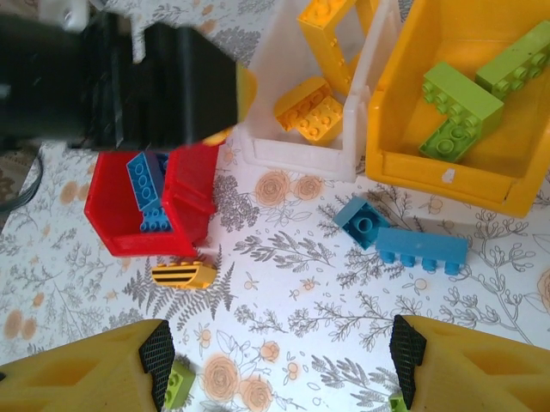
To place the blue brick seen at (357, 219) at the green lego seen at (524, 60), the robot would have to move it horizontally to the right in the image.
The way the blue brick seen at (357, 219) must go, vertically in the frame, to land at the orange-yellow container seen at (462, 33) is up.
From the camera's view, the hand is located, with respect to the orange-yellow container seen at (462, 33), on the left.
